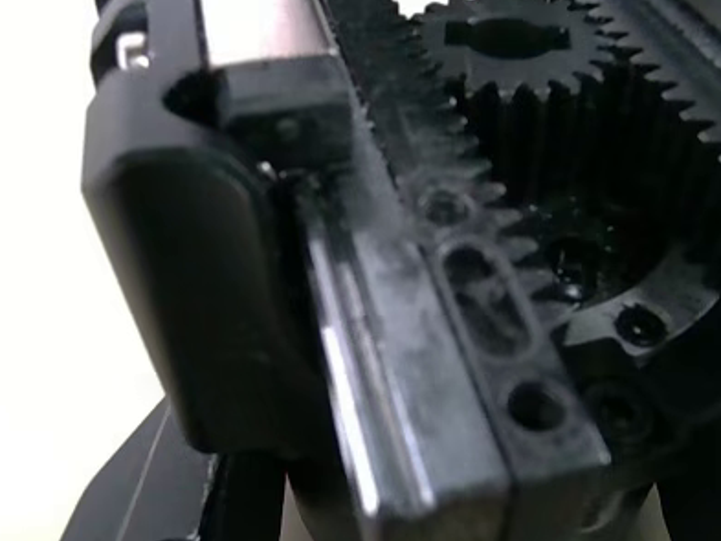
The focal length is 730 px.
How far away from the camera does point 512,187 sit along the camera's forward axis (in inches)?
2.44

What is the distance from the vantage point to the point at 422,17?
0.065 metres

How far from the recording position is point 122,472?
0.066 metres

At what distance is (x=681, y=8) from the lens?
0.190 feet

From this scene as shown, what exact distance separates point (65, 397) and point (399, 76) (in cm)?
7.9

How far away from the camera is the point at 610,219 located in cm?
6.3

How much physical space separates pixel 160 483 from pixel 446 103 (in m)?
0.041

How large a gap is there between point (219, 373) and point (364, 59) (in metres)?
0.026

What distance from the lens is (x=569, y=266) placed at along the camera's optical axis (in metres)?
0.063

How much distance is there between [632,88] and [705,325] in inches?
0.77

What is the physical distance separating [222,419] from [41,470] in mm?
59

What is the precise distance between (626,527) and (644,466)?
0.034 metres

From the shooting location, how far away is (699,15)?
57 mm

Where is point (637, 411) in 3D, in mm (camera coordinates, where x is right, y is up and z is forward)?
(21, -11, 54)

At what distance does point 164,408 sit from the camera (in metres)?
0.072

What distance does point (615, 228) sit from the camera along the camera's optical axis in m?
0.062

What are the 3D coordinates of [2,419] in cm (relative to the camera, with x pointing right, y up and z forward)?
(-5.2, -2.2, 10.7)

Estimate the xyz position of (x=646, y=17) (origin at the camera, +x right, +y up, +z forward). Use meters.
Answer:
(0.024, 0.021, 0.058)
